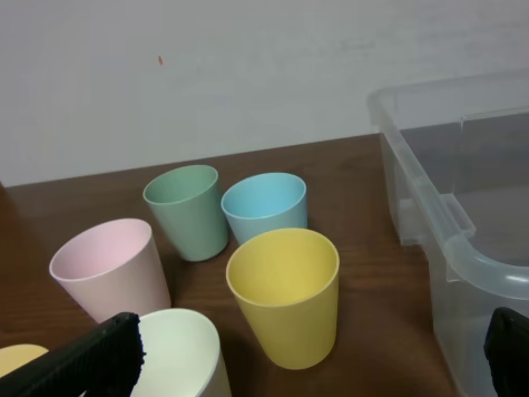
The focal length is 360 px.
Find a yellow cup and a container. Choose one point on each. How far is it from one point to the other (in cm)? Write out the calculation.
Yellow cup: at (283, 267), depth ≈ 28.5 cm
Container: at (520, 151), depth ≈ 39.7 cm
Difference across the image ≈ 27.6 cm
Depth difference = 39.7 - 28.5 = 11.2 cm
Total distance = sqrt(difference across the image^2 + depth difference^2) = sqrt(27.6^2 + 11.2^2) = 29.8 cm
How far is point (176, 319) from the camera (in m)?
0.220
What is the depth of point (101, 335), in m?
0.079
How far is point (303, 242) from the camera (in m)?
0.270
